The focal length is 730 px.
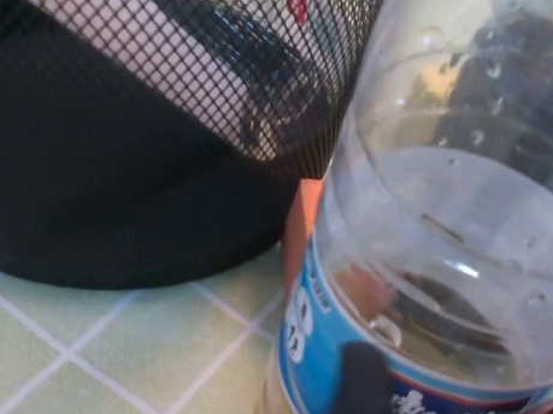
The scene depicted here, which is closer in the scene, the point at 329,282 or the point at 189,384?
the point at 329,282

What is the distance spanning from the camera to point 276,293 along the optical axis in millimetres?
268

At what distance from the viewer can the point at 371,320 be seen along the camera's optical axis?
130mm

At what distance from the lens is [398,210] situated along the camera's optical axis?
0.374ft

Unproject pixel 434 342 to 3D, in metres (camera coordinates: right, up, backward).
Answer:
(0.027, -0.024, -0.125)

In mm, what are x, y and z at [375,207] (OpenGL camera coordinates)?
(16, 0, -118)

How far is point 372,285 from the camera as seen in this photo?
126 millimetres

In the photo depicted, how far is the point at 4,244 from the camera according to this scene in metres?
0.25

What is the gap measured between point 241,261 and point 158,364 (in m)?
0.05

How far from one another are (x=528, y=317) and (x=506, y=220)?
0.064 ft

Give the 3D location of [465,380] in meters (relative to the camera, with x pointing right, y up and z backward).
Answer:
(0.034, -0.031, -0.129)

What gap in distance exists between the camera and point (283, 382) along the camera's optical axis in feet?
0.55

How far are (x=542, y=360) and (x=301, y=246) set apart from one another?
0.13 meters

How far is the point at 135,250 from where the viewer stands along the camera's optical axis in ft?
0.84

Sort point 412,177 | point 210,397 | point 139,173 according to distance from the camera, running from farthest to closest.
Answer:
1. point 139,173
2. point 210,397
3. point 412,177

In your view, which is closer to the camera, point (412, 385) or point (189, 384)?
point (412, 385)

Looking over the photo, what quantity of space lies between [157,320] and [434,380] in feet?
0.46

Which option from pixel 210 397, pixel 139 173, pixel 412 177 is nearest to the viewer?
pixel 412 177

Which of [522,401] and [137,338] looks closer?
[522,401]

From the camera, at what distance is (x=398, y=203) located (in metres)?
0.11

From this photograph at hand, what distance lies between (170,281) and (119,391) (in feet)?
0.15

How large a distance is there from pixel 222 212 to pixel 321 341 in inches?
5.50

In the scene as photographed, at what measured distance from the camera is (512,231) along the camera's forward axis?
0.11 m
